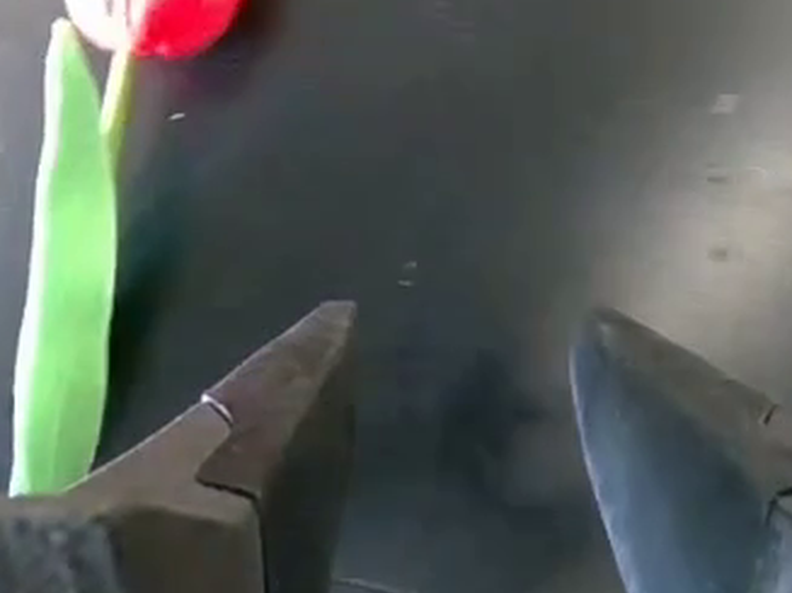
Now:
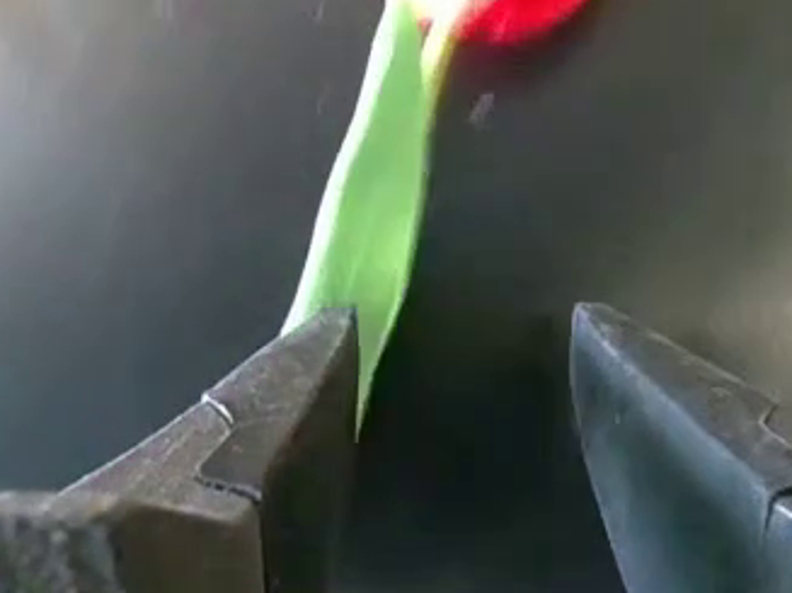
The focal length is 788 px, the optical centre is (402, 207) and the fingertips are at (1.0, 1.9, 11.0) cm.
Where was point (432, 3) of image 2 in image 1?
[103, 37]
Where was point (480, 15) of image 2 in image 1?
[140, 43]
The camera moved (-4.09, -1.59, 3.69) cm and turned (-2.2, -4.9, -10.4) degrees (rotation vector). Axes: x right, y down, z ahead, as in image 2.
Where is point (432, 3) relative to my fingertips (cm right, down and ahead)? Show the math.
Match in image 1: (103, 37)
Lens distortion: small
Corrected for the turn = (103, 37) rotated by (2.2, 4.9, 10.4) degrees = (212, -34)
Disparity in x = 212 − 432 = -220 px
Pixels from centre = 212 − 402 = -190 px
Depth = (focal length × move right − pixels from centre × move ahead) ÷ disparity = (788 × (-4.09) − (-190) × 3.69) ÷ (-220) = (-3222.92 − (-701.1)) ÷ (-220) = -2521.82 ÷ (-220) = 11.5 cm
Right of the camera = (x − centre x) × depth ÷ focal length = (432 − 402) × 11.5 ÷ 788 = 0.4 cm
Down from the camera = (y − centre y) × depth ÷ focal length = (3 − 207) × 11.5 ÷ 788 = -3.0 cm
From the fingertips = (right, down, depth) − fingertips = (0.4, -3.0, 11.5) − (1.0, 1.9, 11.0) = (-0.6, -4.9, 0.5) cm
Between the fingers? no
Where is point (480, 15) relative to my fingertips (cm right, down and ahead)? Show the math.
Match in image 1: (140, 43)
Lens distortion: small
Corrected for the turn = (140, 43) rotated by (2.2, 4.9, 10.4) degrees = (246, -23)
Disparity in x = 246 − 480 = -234 px
Pixels from centre = 246 − 402 = -156 px
Depth = (focal length × move right − pixels from centre × move ahead) ÷ disparity = (788 × (-4.09) − (-156) × 3.69) ÷ (-234) = (-3222.92 − (-575.64)) ÷ (-234) = -2647.28 ÷ (-234) = 11.3 cm
Right of the camera = (x − centre x) × depth ÷ focal length = (480 − 402) × 11.3 ÷ 788 = 1.1 cm
Down from the camera = (y − centre y) × depth ÷ focal length = (15 − 207) × 11.3 ÷ 788 = -2.8 cm
From the fingertips = (right, down, depth) − fingertips = (1.1, -2.8, 11.3) − (1.0, 1.9, 11.0) = (0.1, -4.7, 0.3) cm
Between the fingers? no
